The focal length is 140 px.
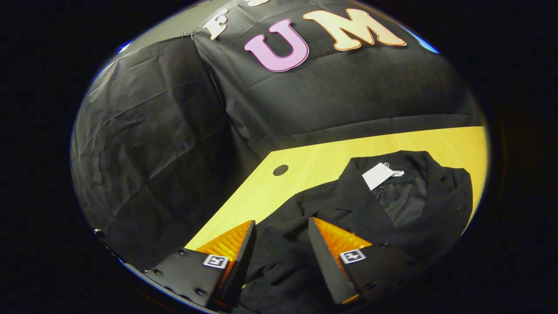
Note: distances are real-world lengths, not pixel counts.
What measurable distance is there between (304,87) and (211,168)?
618 mm

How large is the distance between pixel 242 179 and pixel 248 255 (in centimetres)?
75.9

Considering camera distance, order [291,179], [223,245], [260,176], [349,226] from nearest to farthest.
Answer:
1. [223,245]
2. [349,226]
3. [291,179]
4. [260,176]

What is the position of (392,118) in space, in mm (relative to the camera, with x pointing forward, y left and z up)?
(408, -482, 240)

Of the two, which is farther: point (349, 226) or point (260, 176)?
point (260, 176)

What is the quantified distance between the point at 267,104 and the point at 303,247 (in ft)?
2.30

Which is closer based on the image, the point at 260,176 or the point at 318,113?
the point at 260,176

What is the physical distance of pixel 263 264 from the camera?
0.19m

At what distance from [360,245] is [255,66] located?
76.9 cm

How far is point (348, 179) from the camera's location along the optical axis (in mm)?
277

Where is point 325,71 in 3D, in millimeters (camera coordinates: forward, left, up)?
(430, -206, 459)

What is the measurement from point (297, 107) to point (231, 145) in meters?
0.43

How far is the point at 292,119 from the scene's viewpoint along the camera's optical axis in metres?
0.67

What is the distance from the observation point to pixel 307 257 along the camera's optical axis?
0.18m

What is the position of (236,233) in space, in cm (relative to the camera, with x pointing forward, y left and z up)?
(11.2, 3.4, -6.2)

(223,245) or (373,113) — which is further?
(373,113)

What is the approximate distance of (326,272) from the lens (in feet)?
0.22

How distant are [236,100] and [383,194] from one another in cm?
80.3

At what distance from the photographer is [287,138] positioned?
2.499 feet

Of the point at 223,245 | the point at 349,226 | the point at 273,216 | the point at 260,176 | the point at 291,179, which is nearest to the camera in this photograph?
the point at 223,245

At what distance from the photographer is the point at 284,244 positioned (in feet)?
0.72

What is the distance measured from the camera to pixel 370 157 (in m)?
0.29

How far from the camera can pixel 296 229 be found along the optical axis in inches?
9.26
